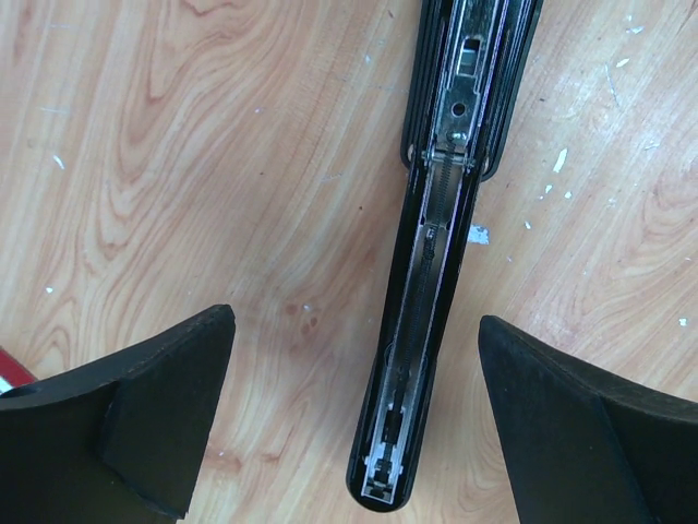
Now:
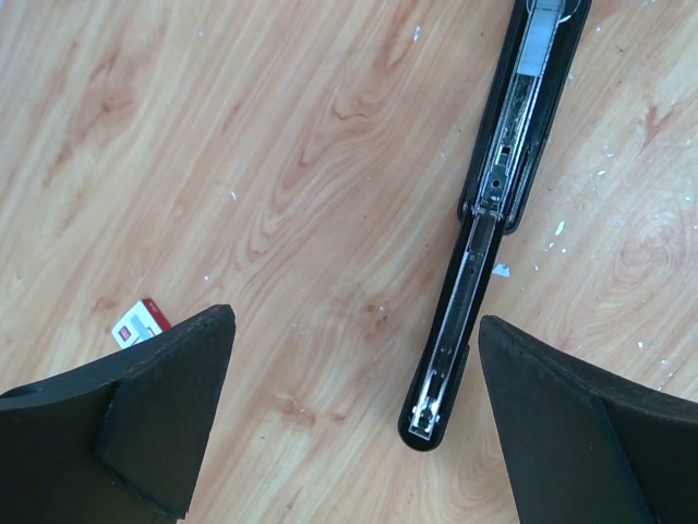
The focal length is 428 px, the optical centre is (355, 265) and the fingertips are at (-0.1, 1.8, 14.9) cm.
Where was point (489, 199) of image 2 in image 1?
[449, 139]
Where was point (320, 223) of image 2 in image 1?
[196, 191]
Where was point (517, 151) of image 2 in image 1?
[492, 47]
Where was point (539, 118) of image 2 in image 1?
out of view
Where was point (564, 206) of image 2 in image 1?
[565, 125]
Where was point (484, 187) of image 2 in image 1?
[440, 117]
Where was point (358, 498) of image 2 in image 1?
out of view
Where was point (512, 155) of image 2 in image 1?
[483, 56]
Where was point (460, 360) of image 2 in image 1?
[426, 386]
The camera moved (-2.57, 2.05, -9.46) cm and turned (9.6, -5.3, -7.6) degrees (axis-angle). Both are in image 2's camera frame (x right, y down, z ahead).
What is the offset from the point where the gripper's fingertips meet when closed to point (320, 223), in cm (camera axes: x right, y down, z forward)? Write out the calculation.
Same point in image 1: (196, 191)
Lens distortion: small
Without the rotation = (196, 191) rotated by (-9.6, 5.3, 7.6) degrees = (248, 248)
Shift in x = 248 − 320 = -72 px
Pixels from centre = 248 − 355 = -107 px
Depth = (focal length × move right − pixels from centre × move ahead) / shift = (428 × (-2.57) − (-107) × (-9.46)) / (-72) = (-1099.96 − 1012.22) / (-72) = -2112.18 / (-72) = 29.3 cm
Right of the camera = (x − centre x) × depth / focal length = (320 − 355) × 29.3 / 428 = -2.4 cm
Down from the camera = (y − centre y) × depth / focal length = (223 − 265) × 29.3 / 428 = -2.9 cm
From the fingertips = (right, down, depth) − fingertips = (-2.4, -2.9, 29.3) − (-0.1, 1.8, 14.9) = (-2.3, -4.7, 14.4) cm
Between the fingers? no
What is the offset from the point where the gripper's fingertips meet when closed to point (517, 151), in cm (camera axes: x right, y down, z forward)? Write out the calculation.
Same point in image 1: (492, 47)
Lens distortion: small
Without the rotation = (492, 47) rotated by (-9.6, 5.3, 7.6) degrees = (549, 146)
Shift in x = 549 − 517 = 32 px
Pixels from centre = 549 − 355 = 194 px
Depth = (focal length × move right − pixels from centre × move ahead) / shift = (428 × (-2.57) − 194 × (-9.46)) / 32 = (-1099.96 − (-1835.24)) / 32 = 735.28 / 32 = 23.0 cm
Right of the camera = (x − centre x) × depth / focal length = (517 − 355) × 23.0 / 428 = 8.7 cm
Down from the camera = (y − centre y) × depth / focal length = (151 − 265) × 23.0 / 428 = -6.1 cm
From the fingertips = (right, down, depth) − fingertips = (8.7, -6.1, 23.0) − (-0.1, 1.8, 14.9) = (8.8, -7.9, 8.1) cm
Between the fingers? no
